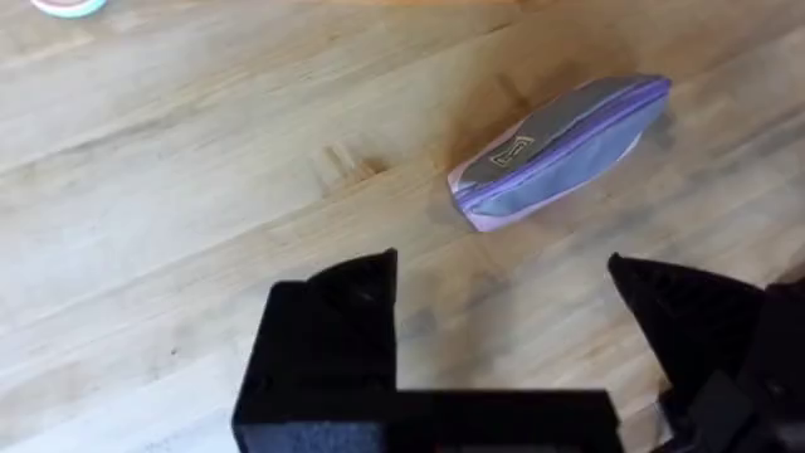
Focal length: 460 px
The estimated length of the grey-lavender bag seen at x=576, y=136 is 209 mm.
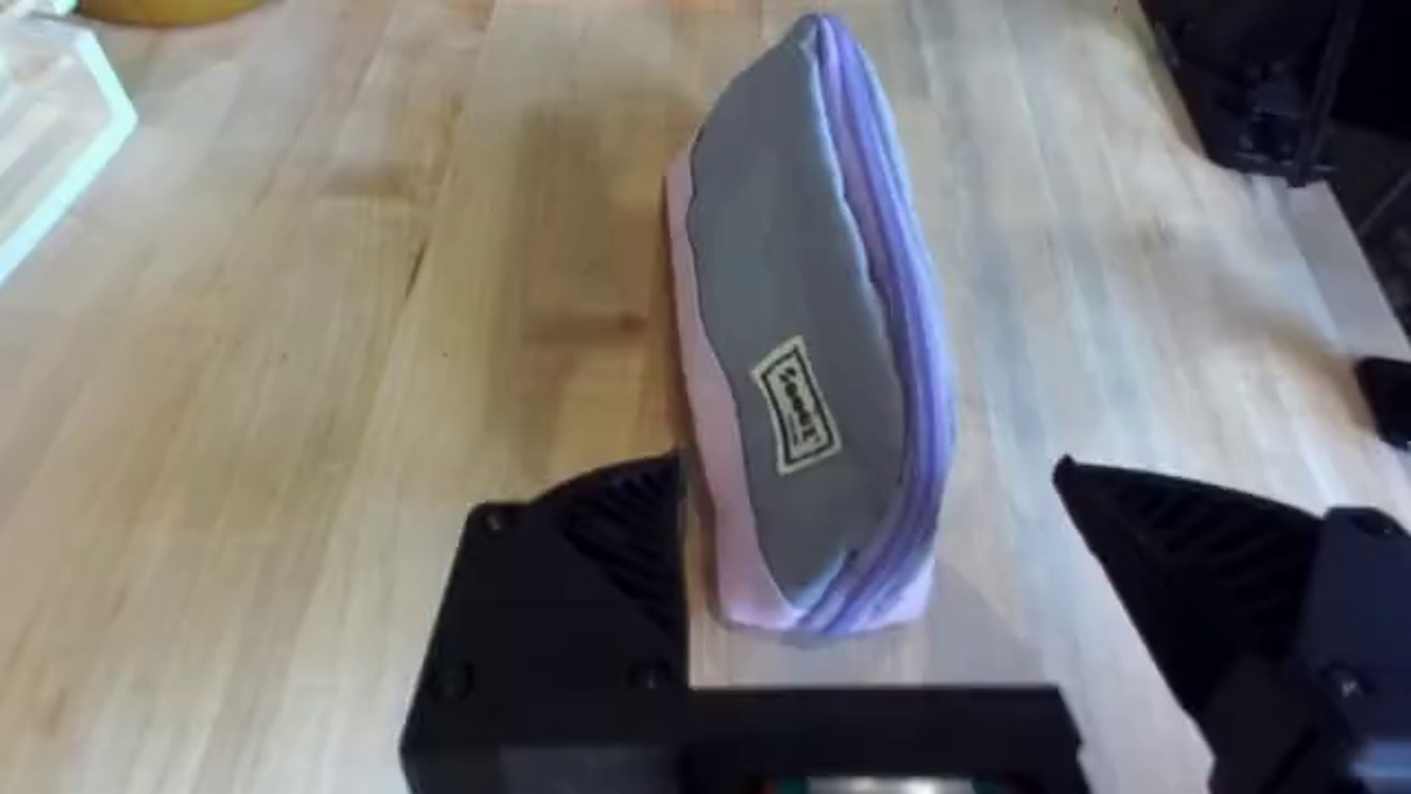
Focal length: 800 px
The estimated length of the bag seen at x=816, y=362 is 182 mm.
